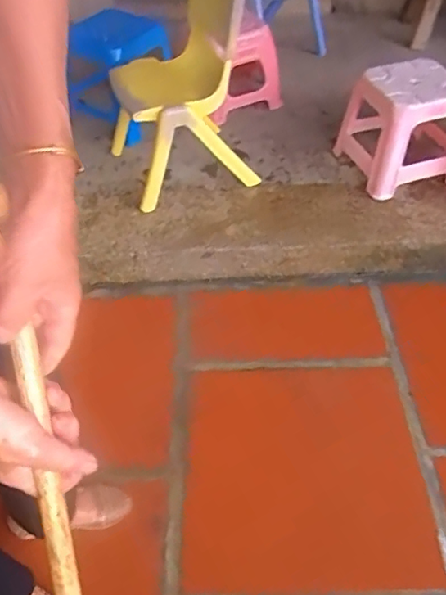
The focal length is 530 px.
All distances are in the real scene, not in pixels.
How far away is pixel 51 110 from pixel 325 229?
3.380 ft

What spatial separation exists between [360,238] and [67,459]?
44.15 inches

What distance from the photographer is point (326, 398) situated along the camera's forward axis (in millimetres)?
1164

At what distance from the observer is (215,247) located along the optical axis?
1.34 metres

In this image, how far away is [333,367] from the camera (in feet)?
3.97

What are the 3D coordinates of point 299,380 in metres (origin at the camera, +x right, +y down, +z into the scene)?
(0.177, 0.192, 1.213)

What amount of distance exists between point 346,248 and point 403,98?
0.37 m

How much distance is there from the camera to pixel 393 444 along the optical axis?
1.07 metres

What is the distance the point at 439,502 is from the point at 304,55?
154.5 cm

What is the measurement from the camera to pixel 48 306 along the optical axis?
1.310 feet

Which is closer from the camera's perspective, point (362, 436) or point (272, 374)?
point (362, 436)

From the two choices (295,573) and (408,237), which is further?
(408,237)

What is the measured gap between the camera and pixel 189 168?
1.54 meters

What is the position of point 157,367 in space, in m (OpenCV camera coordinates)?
(-0.159, 0.170, 1.270)

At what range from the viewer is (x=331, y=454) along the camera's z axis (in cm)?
108.7

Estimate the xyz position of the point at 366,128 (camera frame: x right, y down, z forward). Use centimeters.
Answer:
(37.1, -43.4, 142.4)

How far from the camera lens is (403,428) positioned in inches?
43.77

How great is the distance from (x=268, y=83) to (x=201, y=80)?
0.30 metres

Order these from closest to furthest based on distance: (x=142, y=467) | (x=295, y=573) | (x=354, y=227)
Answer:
(x=295, y=573) → (x=142, y=467) → (x=354, y=227)

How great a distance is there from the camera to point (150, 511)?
1.01 metres

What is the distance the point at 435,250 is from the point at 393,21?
3.484ft

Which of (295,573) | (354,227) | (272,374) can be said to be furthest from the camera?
(354,227)

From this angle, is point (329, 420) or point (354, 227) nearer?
point (329, 420)
